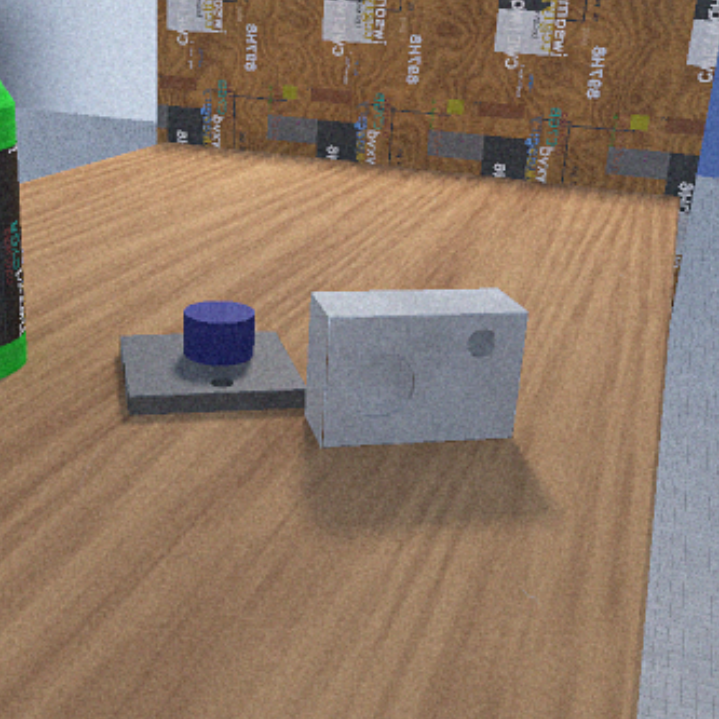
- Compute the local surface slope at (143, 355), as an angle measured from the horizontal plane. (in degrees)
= 0
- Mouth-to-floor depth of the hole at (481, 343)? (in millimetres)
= 5
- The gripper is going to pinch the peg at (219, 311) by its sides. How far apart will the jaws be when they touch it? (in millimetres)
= 32
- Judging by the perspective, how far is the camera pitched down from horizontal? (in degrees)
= 21
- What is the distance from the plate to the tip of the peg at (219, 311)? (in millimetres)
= 20
